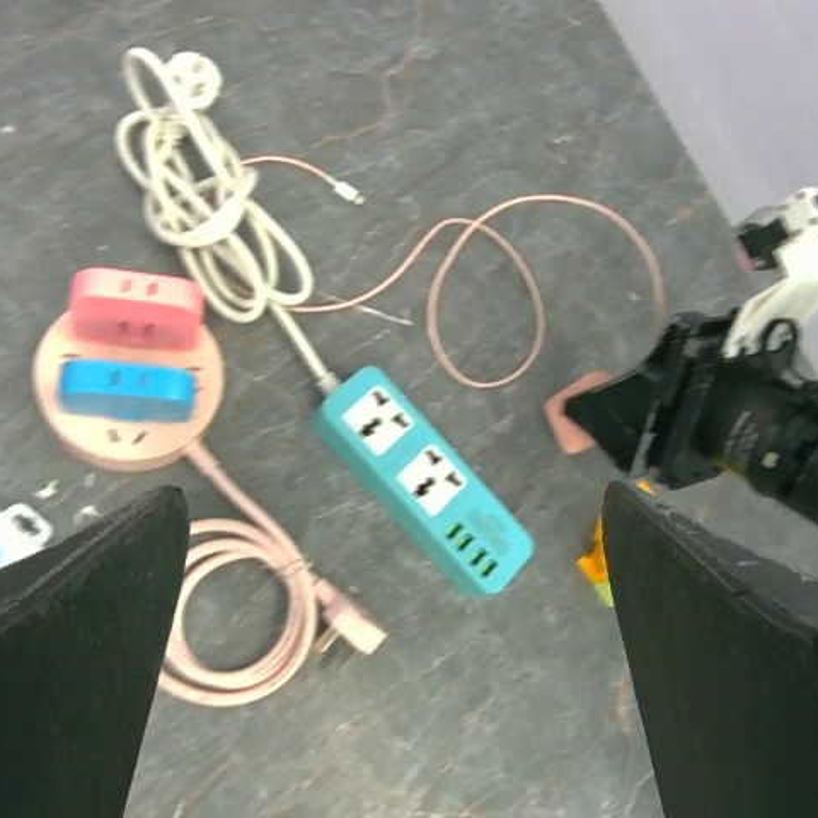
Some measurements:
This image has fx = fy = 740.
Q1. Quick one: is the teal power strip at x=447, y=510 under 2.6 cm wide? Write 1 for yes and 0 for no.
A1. 0

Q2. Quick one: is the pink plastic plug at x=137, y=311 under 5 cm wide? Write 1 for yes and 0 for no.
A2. 0

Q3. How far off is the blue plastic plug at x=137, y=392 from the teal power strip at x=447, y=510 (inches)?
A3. 7.8 in

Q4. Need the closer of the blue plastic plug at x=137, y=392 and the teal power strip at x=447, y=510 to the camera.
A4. the blue plastic plug

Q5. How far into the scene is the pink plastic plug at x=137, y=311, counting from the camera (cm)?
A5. 37.4 cm

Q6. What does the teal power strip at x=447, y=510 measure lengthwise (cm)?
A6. 15.7 cm

